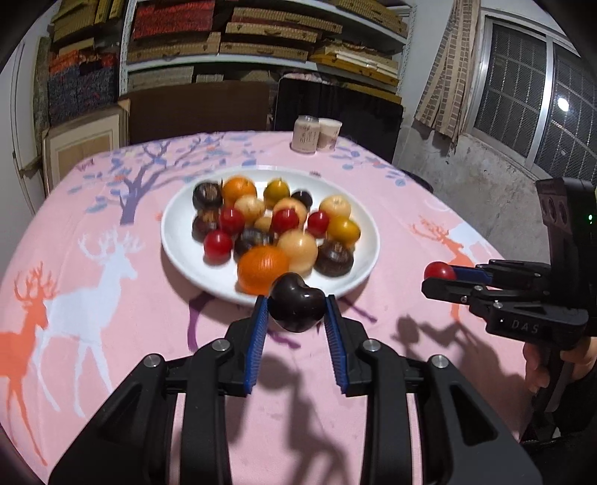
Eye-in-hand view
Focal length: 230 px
Between the claim that the red tomato at pixel (x=216, y=243) is further left than the paper cup at pixel (x=330, y=127) and the claim that the paper cup at pixel (x=330, y=127) is further left than the red tomato at pixel (x=216, y=243), which is correct, the first claim or the second claim?
[a] the second claim [b] the first claim
=> [b]
If a horizontal line swept up the image from its bottom edge, which would it touch first, the small dark round fruit at pixel (x=334, y=260) or the paper cup at pixel (x=330, y=127)?
[a] the small dark round fruit [b] the paper cup
=> [a]
If the photo is cropped starting at the upper edge, would the red tomato at pixel (x=216, y=243) be removed before the paper cup at pixel (x=330, y=127)?
[a] no [b] yes
=> [a]
Which would be the incorrect pick if the instruction was 'take the one on the right in this view', the red tomato at pixel (x=216, y=243) or the small dark round fruit at pixel (x=334, y=260)?
[a] the red tomato [b] the small dark round fruit
=> [a]
